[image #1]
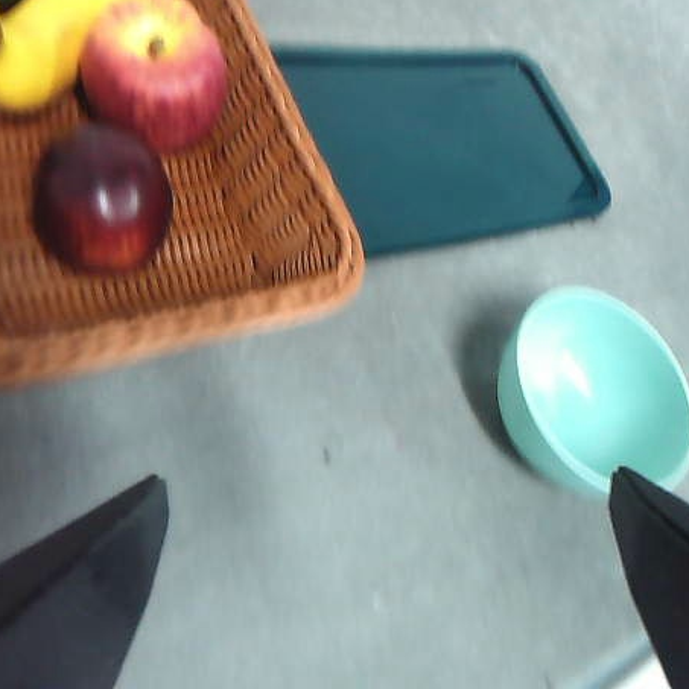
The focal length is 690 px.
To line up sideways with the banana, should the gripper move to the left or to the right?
Left.
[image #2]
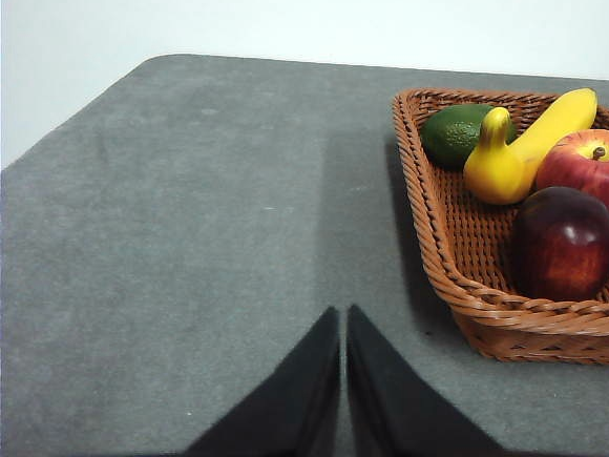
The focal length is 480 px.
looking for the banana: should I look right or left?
Right.
